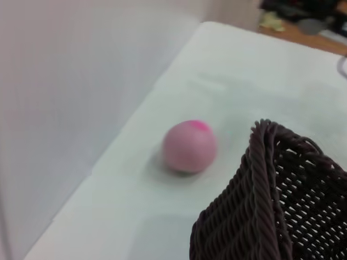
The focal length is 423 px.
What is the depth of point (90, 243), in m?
0.423
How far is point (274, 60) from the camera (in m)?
0.744
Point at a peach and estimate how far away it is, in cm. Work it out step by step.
Position in the image: (189, 146)
Edges: (162, 146), (217, 146)
Size in pixels = 217 - 162 = 55 px
True size ≈ 6.6 cm
Distance from the camera = focal length × true size / size in pixels = 423 × 6.6 / 55 = 50.8 cm
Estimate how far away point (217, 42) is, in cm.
76.2
